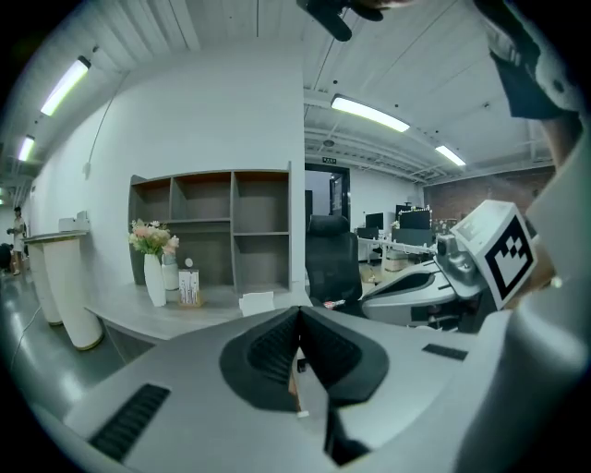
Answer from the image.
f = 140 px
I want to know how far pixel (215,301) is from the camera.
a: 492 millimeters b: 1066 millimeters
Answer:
a: 492 millimeters
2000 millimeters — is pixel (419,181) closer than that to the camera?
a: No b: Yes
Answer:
a: No
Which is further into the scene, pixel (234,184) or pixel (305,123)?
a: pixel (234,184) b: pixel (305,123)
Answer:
b: pixel (305,123)
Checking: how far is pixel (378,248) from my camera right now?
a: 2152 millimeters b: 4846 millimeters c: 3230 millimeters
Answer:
c: 3230 millimeters
